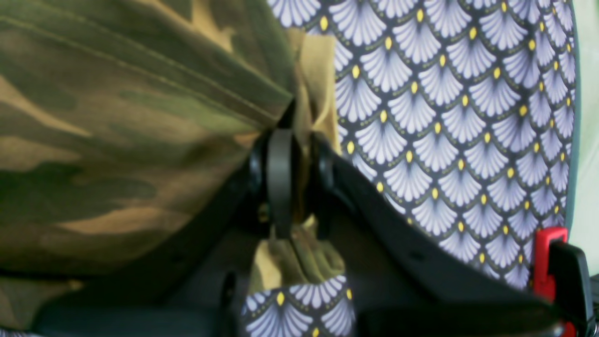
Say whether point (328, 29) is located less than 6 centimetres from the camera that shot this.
Nope

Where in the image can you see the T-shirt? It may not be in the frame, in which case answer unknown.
(117, 140)

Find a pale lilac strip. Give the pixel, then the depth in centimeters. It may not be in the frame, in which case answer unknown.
unknown

